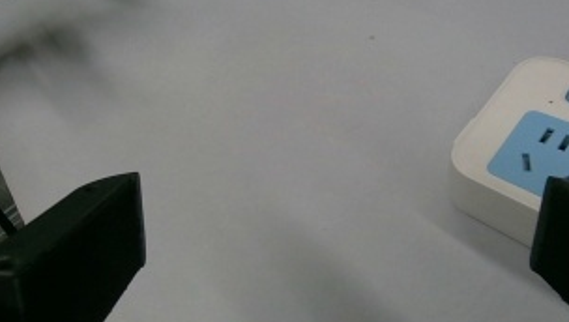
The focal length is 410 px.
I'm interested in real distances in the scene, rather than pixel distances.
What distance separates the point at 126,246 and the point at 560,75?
16.8 cm

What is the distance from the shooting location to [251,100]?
0.247 meters

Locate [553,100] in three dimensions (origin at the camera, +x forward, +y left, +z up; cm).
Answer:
(15.2, -10.3, 2.3)

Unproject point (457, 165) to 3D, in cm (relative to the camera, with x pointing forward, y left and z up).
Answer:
(14.9, -6.4, -0.2)

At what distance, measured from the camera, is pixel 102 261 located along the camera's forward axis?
0.070m

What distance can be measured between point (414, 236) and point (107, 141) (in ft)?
0.659

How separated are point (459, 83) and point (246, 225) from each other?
130 mm

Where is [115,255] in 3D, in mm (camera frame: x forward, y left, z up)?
(74, 31, -17)

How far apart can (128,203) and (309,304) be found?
0.108 m

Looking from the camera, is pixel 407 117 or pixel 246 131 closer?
pixel 407 117

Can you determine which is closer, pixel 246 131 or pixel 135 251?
pixel 135 251

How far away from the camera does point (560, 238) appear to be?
0.082 metres

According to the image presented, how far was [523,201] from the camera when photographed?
134mm

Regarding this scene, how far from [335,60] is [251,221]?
112 mm

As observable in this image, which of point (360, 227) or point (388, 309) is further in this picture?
point (360, 227)

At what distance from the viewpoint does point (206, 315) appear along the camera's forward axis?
0.177 metres

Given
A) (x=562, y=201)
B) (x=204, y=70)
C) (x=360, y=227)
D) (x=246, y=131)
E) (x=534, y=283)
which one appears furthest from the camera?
(x=204, y=70)

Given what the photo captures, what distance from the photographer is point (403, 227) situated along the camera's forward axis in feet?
0.565

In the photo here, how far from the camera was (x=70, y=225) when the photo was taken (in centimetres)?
6.5

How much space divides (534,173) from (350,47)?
0.458 feet

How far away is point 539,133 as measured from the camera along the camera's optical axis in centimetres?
14.5

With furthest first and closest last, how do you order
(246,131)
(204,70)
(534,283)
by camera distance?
1. (204,70)
2. (246,131)
3. (534,283)

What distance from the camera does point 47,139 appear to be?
0.946 ft
